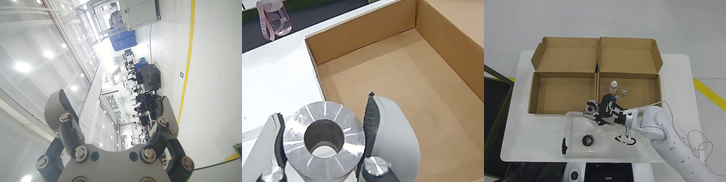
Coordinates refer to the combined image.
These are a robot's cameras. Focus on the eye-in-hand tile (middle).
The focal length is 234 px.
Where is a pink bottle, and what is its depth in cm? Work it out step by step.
Location: (271, 5)
Edges: (257, 10), (283, 1)
Span in pixels = √((283 − 257)² + (10 − 1)²) = 28 px
True span ≈ 9.6 cm
Depth = focal length × true span / span in pixels = 234 × 9.6 / 28 = 80.2 cm
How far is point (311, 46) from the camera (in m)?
0.42
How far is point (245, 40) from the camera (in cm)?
92.6
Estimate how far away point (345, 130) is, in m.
0.11
